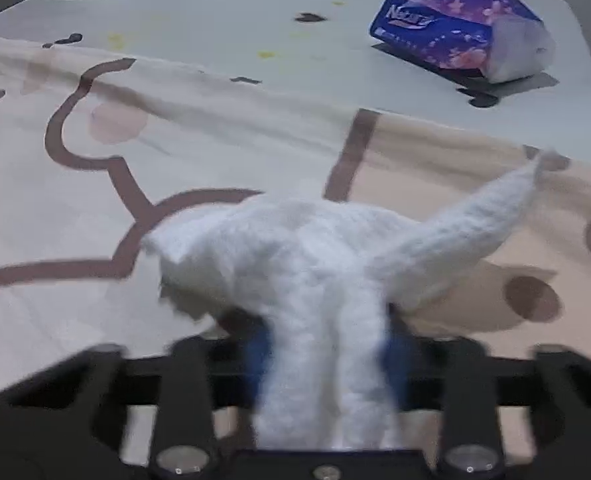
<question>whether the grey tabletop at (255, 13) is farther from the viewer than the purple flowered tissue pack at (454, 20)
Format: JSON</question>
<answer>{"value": true}</answer>
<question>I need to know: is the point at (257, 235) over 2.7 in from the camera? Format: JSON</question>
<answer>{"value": true}</answer>
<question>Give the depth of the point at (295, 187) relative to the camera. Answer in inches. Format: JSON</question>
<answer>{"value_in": 9.0}</answer>
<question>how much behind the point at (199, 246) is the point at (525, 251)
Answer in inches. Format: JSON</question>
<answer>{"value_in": 1.8}</answer>
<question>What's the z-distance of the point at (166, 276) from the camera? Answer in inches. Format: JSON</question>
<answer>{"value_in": 7.2}</answer>
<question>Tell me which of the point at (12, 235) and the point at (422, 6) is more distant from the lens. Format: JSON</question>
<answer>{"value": "point at (422, 6)"}</answer>
